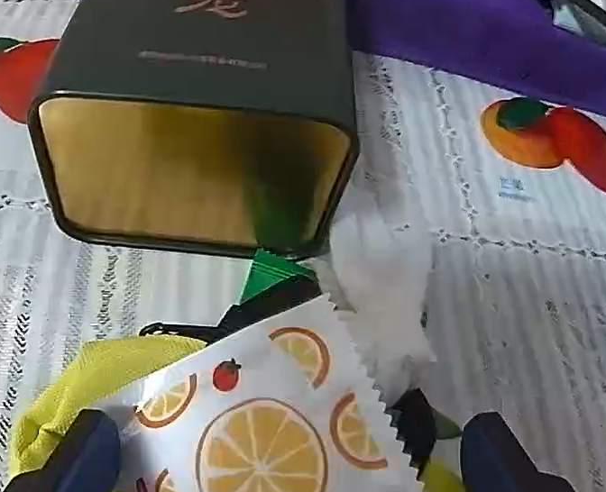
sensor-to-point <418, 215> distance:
194 mm
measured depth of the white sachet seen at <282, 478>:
96 mm
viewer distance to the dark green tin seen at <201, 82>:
121 mm
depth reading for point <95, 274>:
158 mm
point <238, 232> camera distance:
161 mm
